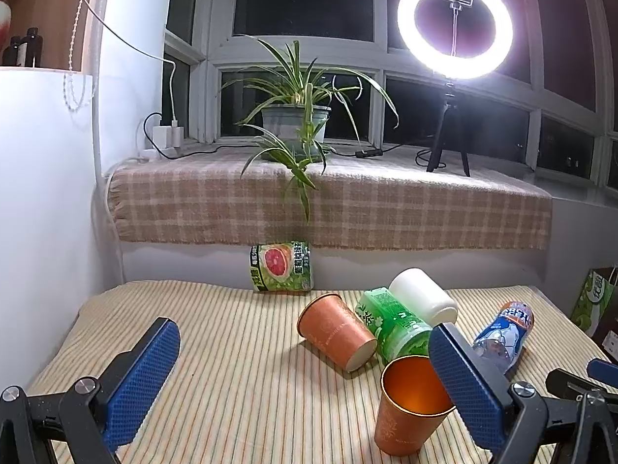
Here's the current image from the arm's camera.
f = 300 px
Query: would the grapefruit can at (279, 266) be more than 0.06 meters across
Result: Yes
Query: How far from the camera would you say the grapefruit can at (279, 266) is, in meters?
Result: 0.471
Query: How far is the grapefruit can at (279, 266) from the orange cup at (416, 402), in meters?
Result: 0.290
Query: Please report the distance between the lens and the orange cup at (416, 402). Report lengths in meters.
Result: 0.248
